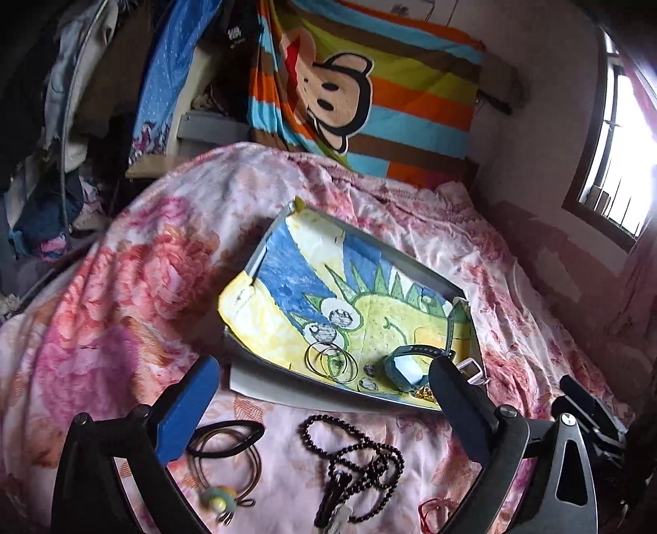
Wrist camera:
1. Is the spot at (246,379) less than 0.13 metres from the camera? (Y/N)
N.
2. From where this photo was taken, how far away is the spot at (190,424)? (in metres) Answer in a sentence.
The z-distance from the camera to the spot at (190,424) is 0.075 metres.
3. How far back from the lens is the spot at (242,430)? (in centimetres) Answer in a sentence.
The estimated depth of the spot at (242,430) from the camera is 17.2 centimetres.
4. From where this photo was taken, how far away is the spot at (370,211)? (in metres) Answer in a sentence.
In camera coordinates, the spot at (370,211) has a depth of 0.832 metres.
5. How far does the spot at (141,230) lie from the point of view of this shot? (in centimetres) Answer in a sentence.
The spot at (141,230) appears at a camera distance of 28.5 centimetres.
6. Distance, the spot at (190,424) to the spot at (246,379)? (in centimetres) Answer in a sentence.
As the crow flies, the spot at (190,424) to the spot at (246,379) is 14.1 centimetres.
